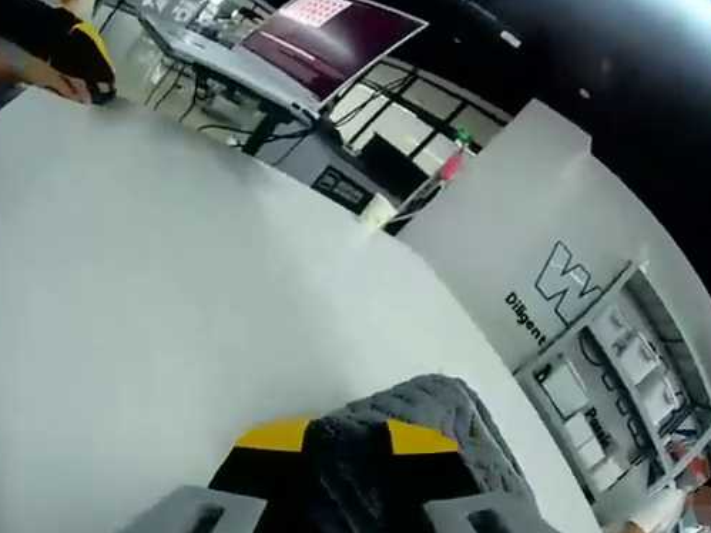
Estimate the true distance between point (x=554, y=113) and point (x=371, y=86).
(A) 212 centimetres (B) 308 centimetres
B

How far is it from point (x=445, y=123) over to point (x=254, y=281)?
(A) 867 centimetres (B) 398 centimetres (C) 587 centimetres
B

Is point (x=580, y=264) farther from the camera than point (x=154, y=331)?
(A) Yes (B) No
A

